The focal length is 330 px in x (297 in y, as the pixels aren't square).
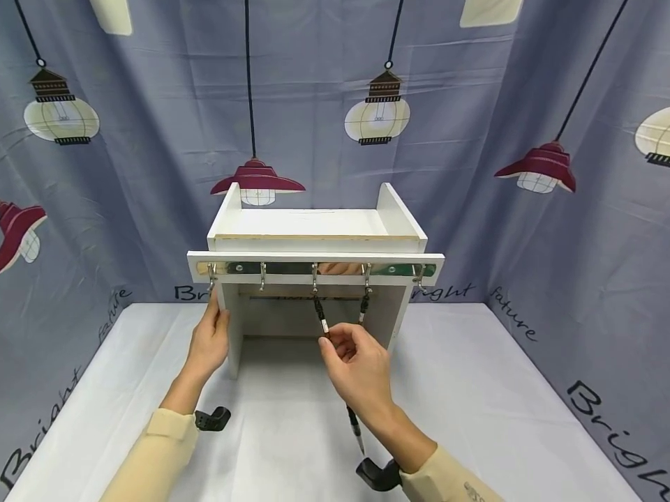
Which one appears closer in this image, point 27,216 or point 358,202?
point 27,216

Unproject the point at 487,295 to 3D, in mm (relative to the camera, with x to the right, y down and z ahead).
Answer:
(413, 135, 991)

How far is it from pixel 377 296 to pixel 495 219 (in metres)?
0.360

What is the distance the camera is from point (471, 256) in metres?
0.904

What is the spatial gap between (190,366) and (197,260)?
18.4 centimetres

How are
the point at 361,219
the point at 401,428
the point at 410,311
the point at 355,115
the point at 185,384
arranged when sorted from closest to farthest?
the point at 401,428 < the point at 185,384 < the point at 355,115 < the point at 361,219 < the point at 410,311

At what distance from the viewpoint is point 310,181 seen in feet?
2.317

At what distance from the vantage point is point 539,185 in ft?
2.624

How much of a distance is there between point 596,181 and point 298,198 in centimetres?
54.0

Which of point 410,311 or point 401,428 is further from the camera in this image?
point 410,311

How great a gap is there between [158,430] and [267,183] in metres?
0.521

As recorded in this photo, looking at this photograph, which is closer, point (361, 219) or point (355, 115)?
point (355, 115)

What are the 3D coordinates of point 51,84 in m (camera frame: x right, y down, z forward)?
(-0.480, -0.317, 0.498)

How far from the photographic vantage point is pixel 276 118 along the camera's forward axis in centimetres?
61.0

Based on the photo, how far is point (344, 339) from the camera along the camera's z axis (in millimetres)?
497

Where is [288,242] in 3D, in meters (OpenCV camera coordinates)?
(-0.067, -0.013, 0.476)

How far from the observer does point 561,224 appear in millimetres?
748

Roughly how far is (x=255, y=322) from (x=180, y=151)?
48.4 centimetres

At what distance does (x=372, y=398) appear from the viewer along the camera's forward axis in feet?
1.397

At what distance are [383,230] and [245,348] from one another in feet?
1.444

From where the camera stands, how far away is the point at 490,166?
2.507ft

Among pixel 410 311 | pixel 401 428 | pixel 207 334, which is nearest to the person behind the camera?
pixel 401 428

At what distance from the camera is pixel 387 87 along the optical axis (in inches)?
23.88
